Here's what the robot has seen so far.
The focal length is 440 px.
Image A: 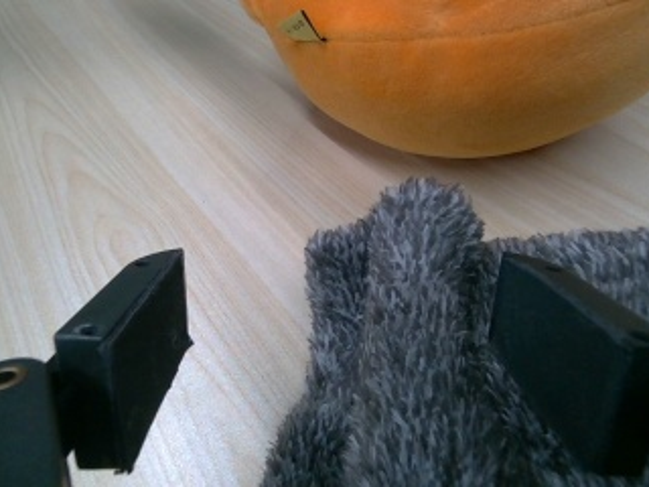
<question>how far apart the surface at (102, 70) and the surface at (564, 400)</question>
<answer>0.284m</answer>
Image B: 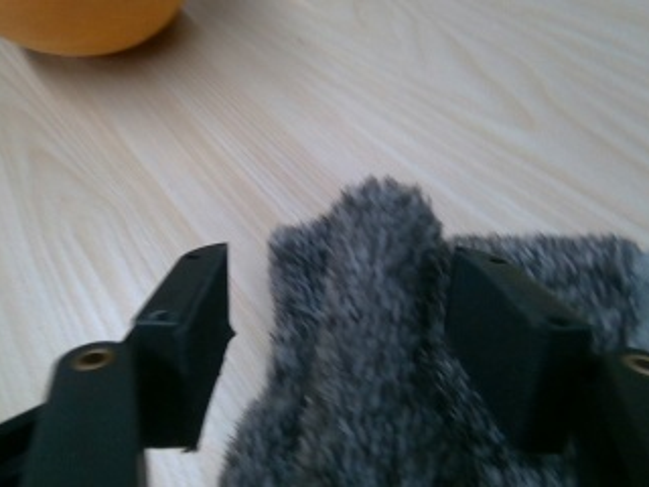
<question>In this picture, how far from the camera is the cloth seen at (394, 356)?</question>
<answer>0.100m</answer>
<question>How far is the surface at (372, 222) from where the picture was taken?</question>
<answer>0.117m</answer>
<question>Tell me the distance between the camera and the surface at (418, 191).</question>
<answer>0.124m</answer>
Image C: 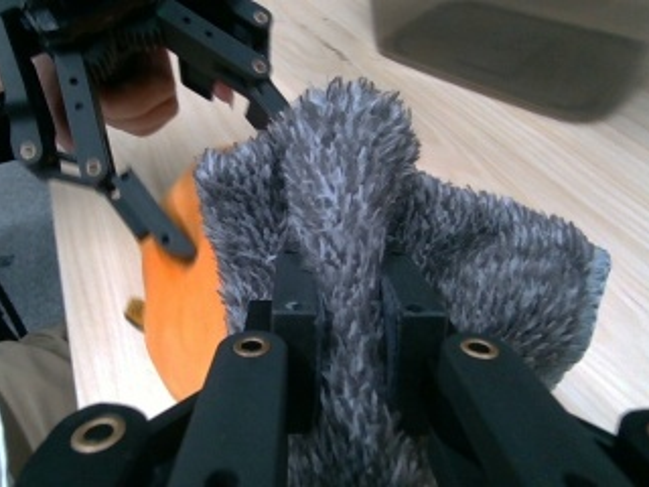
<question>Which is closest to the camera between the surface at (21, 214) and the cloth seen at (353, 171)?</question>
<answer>The cloth seen at (353, 171)</answer>
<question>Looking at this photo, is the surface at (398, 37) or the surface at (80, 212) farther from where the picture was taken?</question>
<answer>The surface at (398, 37)</answer>
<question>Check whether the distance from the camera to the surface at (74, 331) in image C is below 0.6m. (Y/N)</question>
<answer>Y</answer>
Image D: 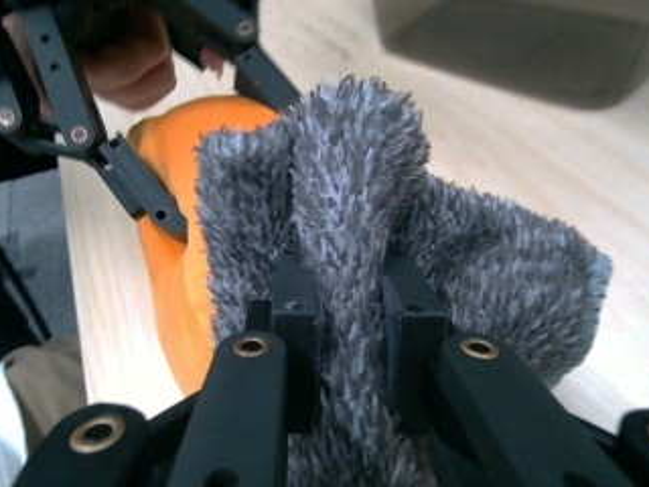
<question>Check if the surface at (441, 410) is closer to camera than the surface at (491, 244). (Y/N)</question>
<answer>Y</answer>
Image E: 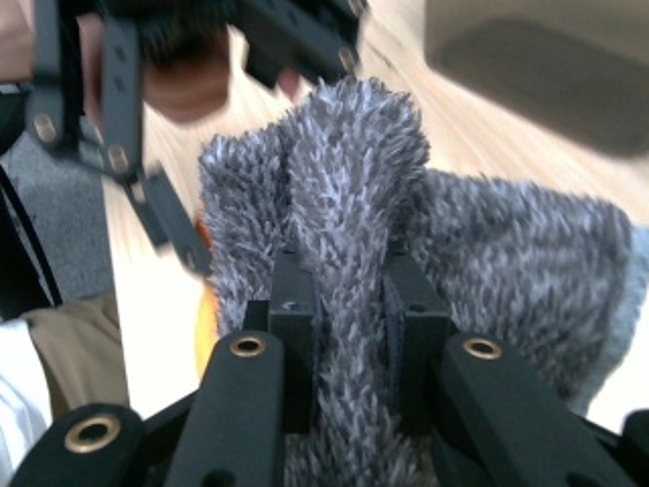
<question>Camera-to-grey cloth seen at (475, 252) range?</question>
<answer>0.099m</answer>
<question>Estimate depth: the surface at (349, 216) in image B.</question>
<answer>0.122m</answer>
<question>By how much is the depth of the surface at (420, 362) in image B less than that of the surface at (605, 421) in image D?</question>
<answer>0.073m</answer>
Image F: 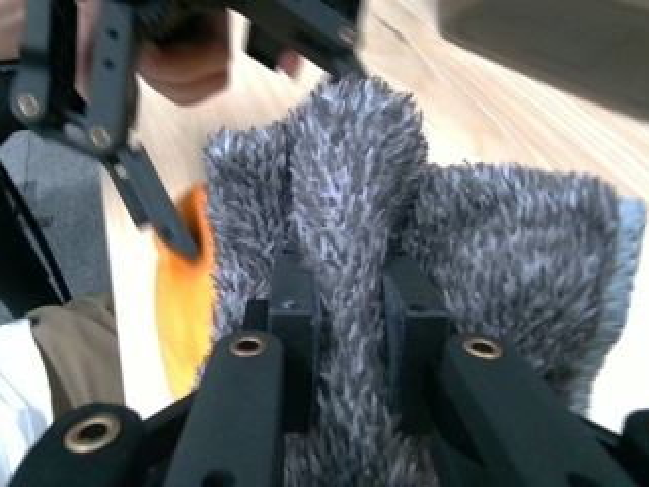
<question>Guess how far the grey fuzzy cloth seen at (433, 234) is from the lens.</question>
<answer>0.104m</answer>
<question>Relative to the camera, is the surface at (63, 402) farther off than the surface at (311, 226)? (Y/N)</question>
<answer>Y</answer>
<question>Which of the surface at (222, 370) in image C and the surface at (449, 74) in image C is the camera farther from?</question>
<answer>The surface at (449, 74) in image C</answer>
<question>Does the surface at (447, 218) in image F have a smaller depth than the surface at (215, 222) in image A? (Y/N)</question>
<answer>Y</answer>
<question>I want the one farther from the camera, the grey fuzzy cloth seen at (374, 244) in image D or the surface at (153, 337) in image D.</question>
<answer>The surface at (153, 337) in image D</answer>
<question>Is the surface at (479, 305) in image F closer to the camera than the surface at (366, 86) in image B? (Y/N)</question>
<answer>Y</answer>
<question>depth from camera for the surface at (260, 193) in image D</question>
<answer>0.089m</answer>
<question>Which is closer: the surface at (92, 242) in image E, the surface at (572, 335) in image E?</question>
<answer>The surface at (572, 335) in image E</answer>
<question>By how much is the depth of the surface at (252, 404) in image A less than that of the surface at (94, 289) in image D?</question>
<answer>0.124m</answer>
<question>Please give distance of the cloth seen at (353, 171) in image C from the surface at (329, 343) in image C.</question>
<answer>0.031m</answer>
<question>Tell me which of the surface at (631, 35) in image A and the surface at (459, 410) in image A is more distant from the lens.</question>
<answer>The surface at (631, 35) in image A</answer>
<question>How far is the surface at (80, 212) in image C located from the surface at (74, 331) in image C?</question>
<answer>0.100m</answer>
